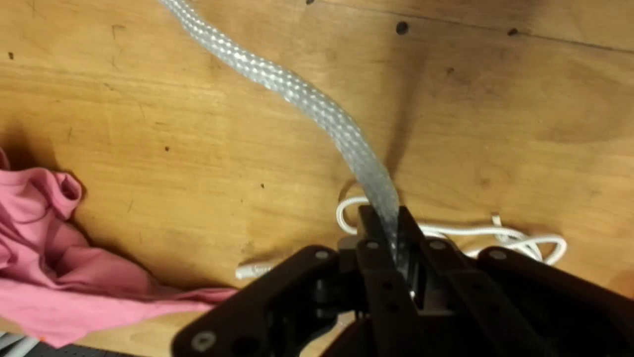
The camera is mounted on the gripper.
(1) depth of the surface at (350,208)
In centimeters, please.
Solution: approximately 34.6 cm
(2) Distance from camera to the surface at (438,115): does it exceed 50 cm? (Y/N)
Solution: N
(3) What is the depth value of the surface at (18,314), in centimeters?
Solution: approximately 33.4 cm
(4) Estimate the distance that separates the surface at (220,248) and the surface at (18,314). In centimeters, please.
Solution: approximately 18.5 cm
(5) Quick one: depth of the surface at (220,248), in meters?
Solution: approximately 0.388 m
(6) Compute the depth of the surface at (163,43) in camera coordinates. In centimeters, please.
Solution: approximately 29.0 cm
